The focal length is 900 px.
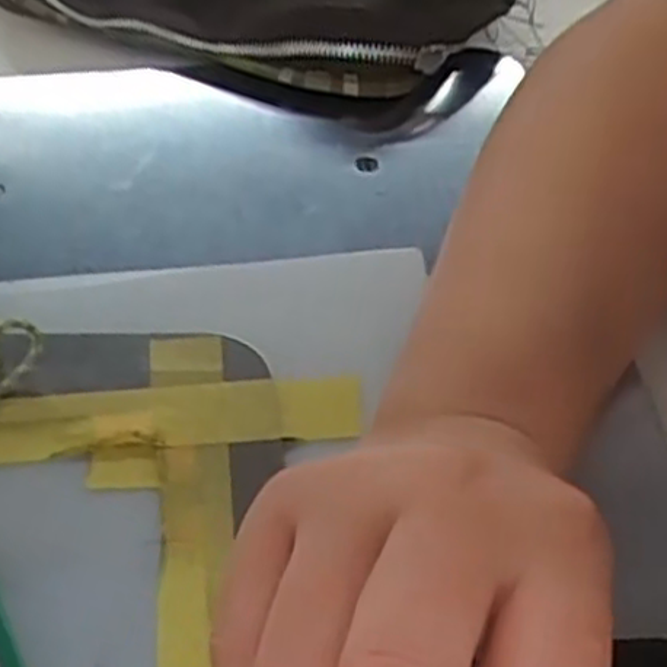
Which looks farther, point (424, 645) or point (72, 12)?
point (72, 12)

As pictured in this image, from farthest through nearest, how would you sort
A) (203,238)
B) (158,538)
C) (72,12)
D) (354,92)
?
(72,12)
(354,92)
(203,238)
(158,538)

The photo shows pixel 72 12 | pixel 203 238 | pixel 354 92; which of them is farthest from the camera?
pixel 72 12

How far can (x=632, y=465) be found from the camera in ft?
1.006

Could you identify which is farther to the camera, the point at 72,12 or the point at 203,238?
the point at 72,12

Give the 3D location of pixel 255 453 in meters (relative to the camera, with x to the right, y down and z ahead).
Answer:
(-0.025, 0.039, 0.289)

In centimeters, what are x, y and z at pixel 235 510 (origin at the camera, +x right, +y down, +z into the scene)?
(-3.1, 5.5, 27.3)

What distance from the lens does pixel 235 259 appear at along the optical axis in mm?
350

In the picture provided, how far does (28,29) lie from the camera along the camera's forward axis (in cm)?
45.5

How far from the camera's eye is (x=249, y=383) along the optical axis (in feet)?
1.005

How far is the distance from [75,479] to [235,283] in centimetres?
9.8

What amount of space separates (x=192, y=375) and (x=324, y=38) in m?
0.172

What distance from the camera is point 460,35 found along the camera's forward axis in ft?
1.351

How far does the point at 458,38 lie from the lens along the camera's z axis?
410mm

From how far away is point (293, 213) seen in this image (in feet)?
1.204

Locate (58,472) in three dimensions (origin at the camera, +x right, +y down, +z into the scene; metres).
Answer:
(-0.089, 0.045, 0.283)

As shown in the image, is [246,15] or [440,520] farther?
[246,15]

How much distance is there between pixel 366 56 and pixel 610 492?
207 mm

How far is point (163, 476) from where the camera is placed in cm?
28.2

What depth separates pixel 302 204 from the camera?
369mm

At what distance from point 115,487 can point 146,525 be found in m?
0.018

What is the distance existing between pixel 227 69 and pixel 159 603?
25.2 cm

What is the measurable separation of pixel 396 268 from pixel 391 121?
0.095 meters
